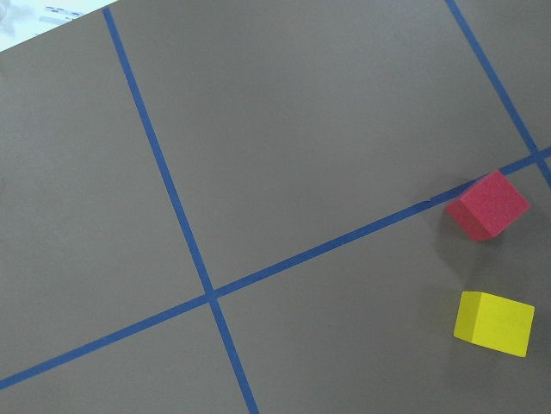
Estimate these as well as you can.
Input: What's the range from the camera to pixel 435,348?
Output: Depth: 428 mm.
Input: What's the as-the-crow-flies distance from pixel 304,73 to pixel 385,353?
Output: It's about 336 mm.
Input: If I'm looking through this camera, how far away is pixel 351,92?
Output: About 480 mm.
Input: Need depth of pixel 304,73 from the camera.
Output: Estimated at 488 mm.
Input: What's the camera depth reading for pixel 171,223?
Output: I'd estimate 470 mm.
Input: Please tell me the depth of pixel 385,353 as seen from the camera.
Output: 431 mm from the camera.
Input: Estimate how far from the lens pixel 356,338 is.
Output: Around 435 mm.
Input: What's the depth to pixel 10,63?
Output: I'd say 520 mm.
